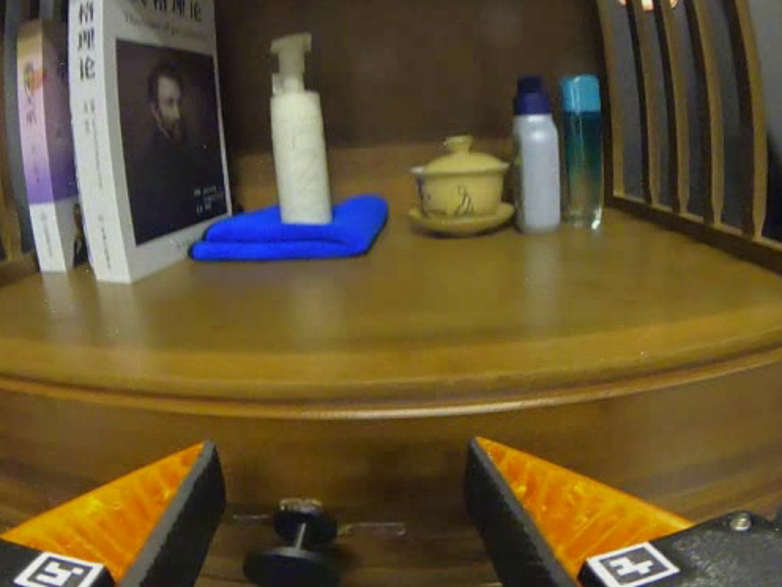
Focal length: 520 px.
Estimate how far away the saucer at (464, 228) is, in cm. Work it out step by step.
Real span: about 7.7 cm
Opposite edges: (416, 223), (511, 217)
Apparent span = sqrt((511 - 416)^2 + (223 - 217)^2) = 95 px
Distance = focal length * real span / apparent span = 520 * 7.7 / 95 = 42.1 cm
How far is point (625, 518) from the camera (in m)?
0.09
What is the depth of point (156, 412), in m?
0.19
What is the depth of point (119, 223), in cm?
33.7
